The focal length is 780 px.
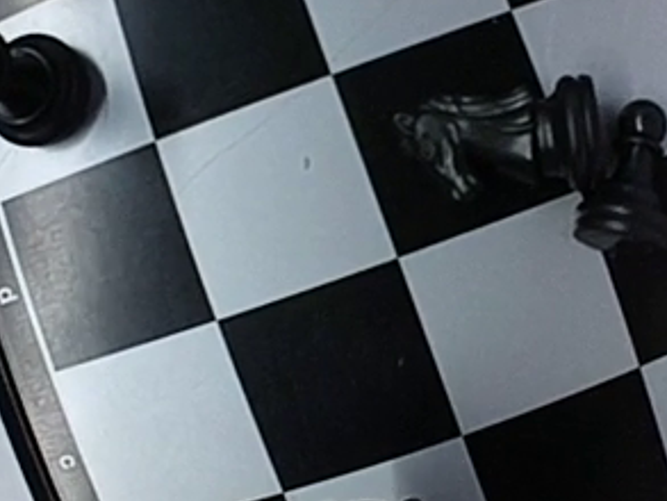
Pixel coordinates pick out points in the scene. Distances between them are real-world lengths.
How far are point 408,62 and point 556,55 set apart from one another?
2.5 centimetres

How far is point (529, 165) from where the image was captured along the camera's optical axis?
4.37 inches

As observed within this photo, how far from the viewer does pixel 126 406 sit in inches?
5.12

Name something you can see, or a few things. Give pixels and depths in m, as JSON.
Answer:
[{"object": "knight", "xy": [504, 140], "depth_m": 0.112}]

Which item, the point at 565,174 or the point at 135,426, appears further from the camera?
the point at 135,426

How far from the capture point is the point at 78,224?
0.129 m

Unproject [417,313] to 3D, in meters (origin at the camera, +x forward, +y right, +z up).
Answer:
(0.125, 0.013, -0.010)

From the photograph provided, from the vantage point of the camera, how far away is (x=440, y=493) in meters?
0.126

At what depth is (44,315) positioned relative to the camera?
13.1 centimetres

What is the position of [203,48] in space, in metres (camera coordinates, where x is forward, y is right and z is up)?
(0.126, -0.022, 0.033)

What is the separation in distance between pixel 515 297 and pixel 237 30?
63 mm

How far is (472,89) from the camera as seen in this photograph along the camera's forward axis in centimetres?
12.2

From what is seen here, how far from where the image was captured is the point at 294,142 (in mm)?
125

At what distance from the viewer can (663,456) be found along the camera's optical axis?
0.122m

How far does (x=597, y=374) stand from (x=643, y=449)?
16 mm
